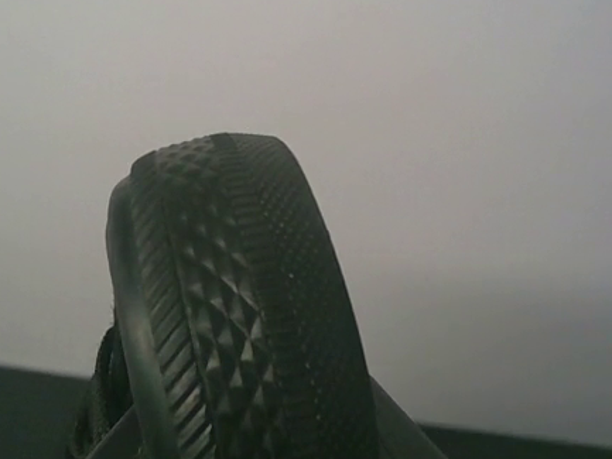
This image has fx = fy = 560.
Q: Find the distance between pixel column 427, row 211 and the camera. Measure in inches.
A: 20.3 inches
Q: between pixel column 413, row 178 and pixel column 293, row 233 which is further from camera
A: pixel column 413, row 178
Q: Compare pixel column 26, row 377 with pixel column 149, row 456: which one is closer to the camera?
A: pixel column 149, row 456
